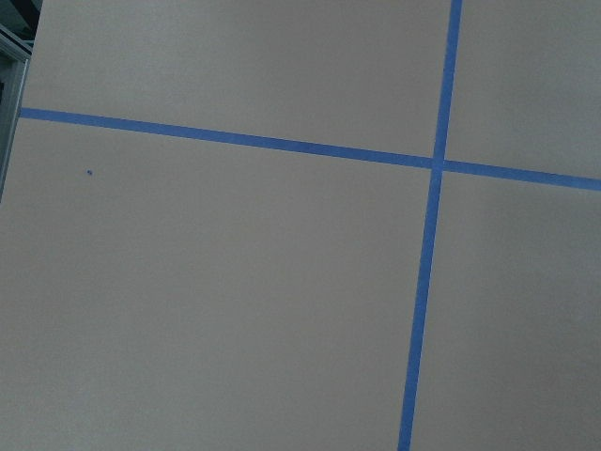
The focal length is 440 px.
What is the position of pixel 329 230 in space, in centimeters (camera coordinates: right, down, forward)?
(2.5, 0.2, 38.7)

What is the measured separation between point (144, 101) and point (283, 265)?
0.201m

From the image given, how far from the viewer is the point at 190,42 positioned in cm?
41.1

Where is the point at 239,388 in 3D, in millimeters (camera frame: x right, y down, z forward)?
(-53, 139, 379)

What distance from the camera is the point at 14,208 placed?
0.405 m

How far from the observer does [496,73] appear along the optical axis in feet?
1.287

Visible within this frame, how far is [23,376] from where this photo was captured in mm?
390

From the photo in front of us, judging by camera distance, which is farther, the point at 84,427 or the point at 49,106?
the point at 49,106

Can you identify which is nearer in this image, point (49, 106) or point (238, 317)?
point (238, 317)

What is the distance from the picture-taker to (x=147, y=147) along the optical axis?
40.4cm

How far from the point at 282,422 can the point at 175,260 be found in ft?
0.554

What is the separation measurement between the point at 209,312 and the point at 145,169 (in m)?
0.144

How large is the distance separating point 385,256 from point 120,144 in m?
0.263

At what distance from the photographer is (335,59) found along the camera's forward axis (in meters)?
0.402

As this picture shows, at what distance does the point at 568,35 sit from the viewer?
0.392 m

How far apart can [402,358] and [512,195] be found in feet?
0.560

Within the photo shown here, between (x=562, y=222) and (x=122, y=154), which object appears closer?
(x=562, y=222)

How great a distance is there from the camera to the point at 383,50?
15.75 inches

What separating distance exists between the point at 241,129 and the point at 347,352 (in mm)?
221

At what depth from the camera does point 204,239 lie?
0.393m

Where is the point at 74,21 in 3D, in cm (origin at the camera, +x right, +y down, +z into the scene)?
(-21.9, -20.0, 42.0)
